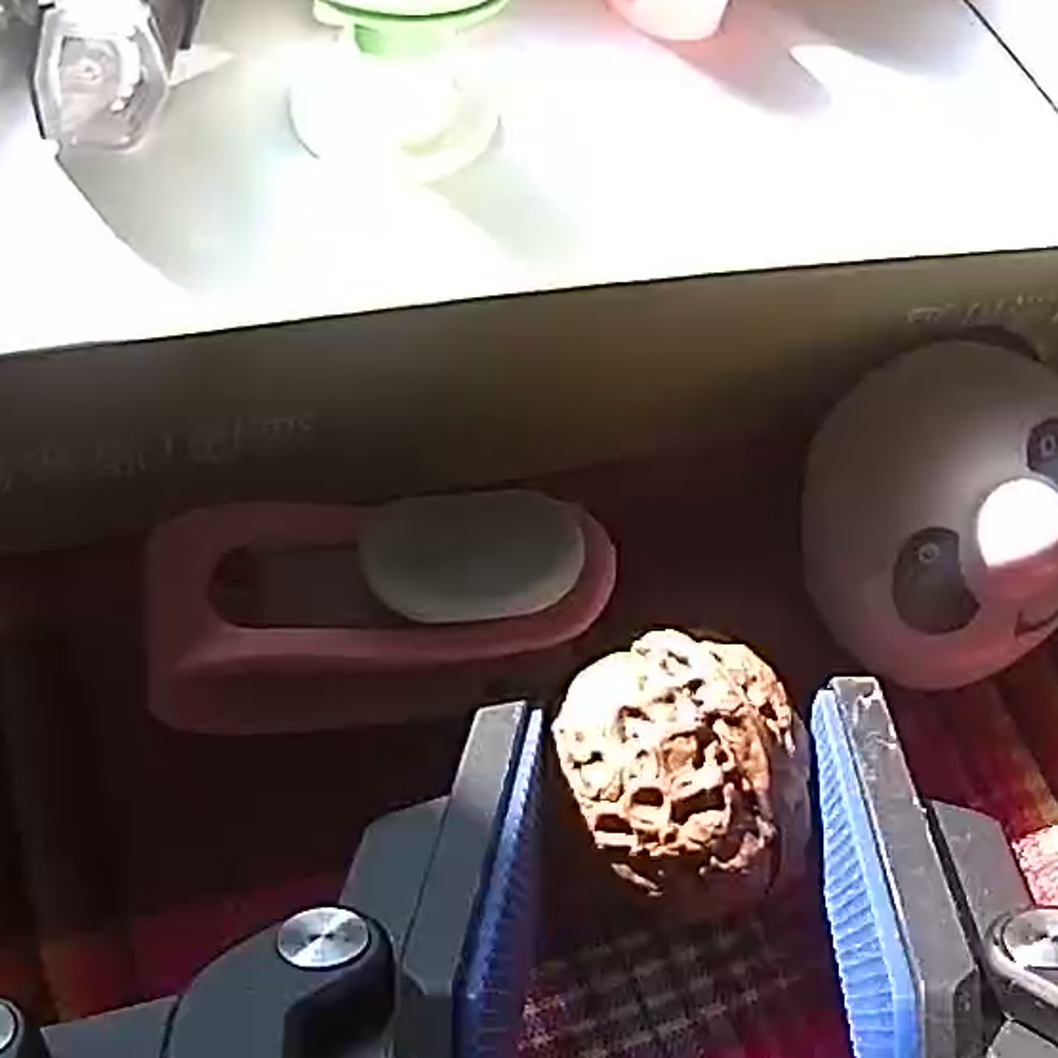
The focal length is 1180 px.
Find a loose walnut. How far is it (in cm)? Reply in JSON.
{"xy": [675, 769], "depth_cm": 10.7}
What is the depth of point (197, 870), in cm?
11.0
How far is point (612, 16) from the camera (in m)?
0.216
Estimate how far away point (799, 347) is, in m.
0.142
